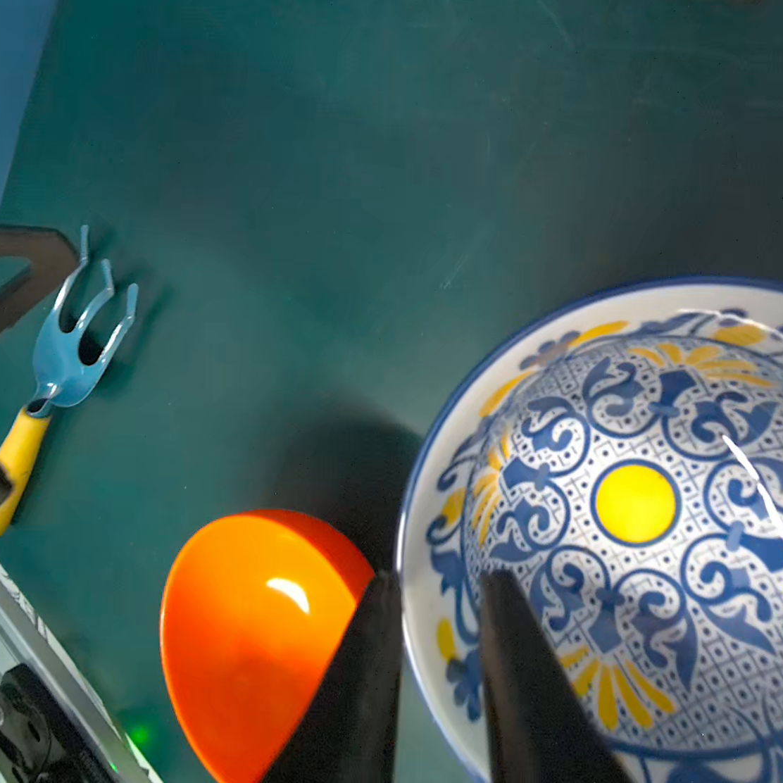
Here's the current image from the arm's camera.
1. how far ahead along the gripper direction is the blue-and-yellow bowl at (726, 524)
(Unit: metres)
0.038 metres
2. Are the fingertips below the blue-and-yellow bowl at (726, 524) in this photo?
yes
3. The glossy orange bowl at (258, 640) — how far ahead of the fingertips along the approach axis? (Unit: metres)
0.086 metres
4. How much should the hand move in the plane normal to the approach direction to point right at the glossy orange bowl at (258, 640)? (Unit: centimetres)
8.9 centimetres left, 14.0 centimetres down
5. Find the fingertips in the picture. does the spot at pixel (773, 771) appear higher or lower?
lower
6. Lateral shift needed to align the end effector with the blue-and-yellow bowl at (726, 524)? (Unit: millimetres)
80 millimetres right
